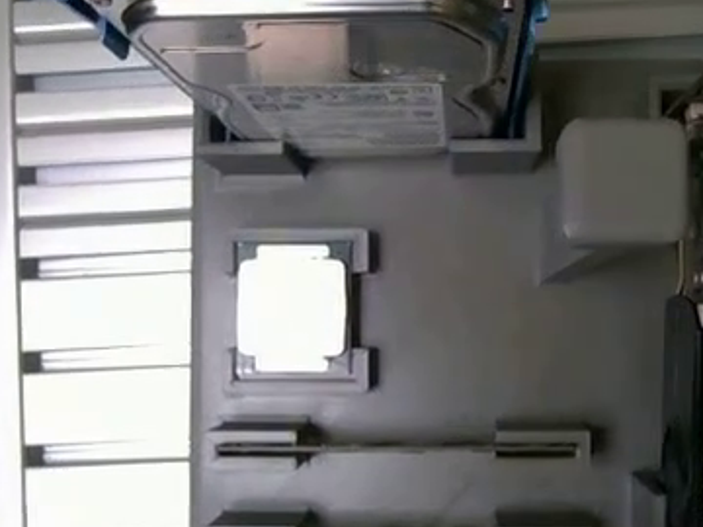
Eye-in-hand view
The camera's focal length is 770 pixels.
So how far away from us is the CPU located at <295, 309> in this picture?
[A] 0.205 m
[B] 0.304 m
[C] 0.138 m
[B]
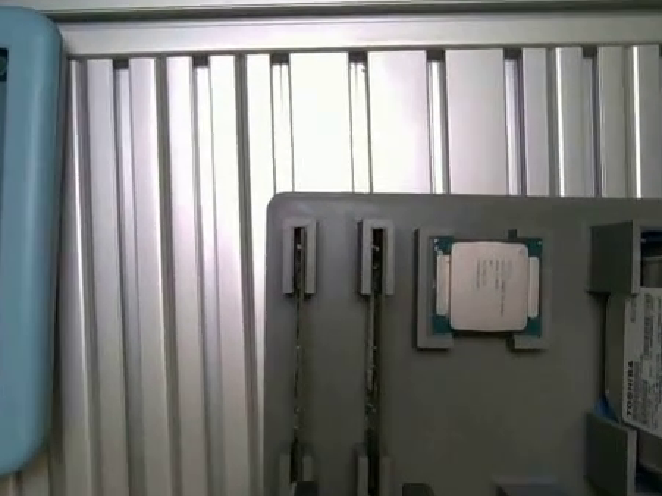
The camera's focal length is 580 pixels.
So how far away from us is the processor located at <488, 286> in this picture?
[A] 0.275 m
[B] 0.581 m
[A]
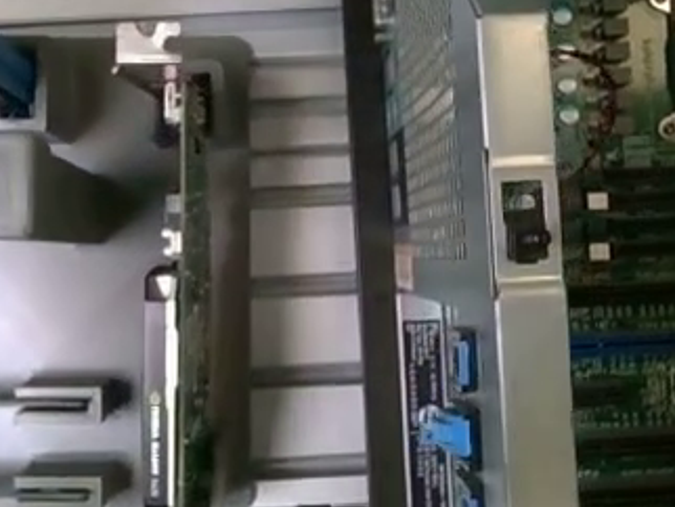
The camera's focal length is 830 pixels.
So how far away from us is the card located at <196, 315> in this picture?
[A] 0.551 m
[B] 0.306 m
[B]
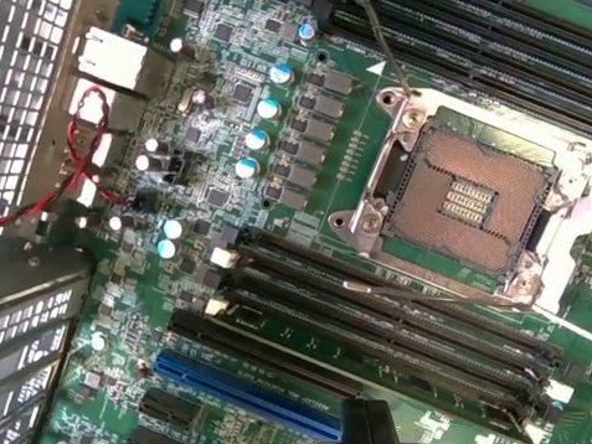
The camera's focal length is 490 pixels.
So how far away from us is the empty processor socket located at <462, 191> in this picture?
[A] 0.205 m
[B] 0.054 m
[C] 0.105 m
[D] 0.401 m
[A]
